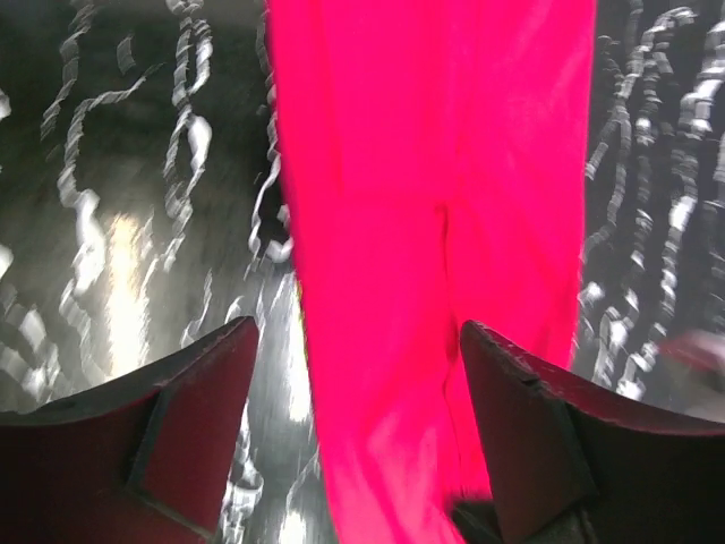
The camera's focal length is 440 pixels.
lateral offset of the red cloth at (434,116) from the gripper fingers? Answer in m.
0.044 metres to the right
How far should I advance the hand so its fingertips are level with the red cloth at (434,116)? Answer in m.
About 0.171 metres
